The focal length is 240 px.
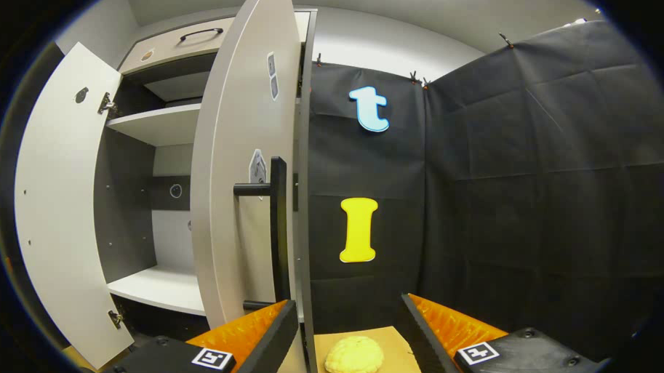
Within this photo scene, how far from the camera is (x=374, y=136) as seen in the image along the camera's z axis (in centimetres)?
118.7

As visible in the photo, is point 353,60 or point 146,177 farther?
point 353,60

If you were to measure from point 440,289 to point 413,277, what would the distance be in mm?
230

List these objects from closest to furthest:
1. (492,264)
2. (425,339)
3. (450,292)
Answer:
1. (425,339)
2. (492,264)
3. (450,292)

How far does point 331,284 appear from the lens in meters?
1.09

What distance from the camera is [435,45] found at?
4.818 feet

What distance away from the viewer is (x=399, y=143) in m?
1.21

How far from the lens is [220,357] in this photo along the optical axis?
60 millimetres

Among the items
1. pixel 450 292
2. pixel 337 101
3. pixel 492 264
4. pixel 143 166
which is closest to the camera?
pixel 143 166

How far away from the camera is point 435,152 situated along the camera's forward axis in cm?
113.4

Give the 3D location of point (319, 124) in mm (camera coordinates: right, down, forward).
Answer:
(-63, -348, 1123)

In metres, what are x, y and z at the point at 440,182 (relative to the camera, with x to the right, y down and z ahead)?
(0.536, -0.029, 1.071)

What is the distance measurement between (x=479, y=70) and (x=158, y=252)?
150.1cm

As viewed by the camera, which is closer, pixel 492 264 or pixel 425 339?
pixel 425 339

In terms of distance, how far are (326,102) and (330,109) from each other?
1.80 inches

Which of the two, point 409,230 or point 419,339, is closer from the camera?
point 419,339

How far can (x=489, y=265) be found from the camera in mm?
698

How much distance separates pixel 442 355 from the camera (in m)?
0.06

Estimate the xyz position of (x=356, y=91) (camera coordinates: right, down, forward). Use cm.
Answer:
(12.7, -59.6, 118.5)

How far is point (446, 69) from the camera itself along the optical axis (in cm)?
143.0

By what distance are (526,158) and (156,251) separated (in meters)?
1.26

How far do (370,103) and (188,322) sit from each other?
1.40 m

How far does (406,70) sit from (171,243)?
1.65 metres
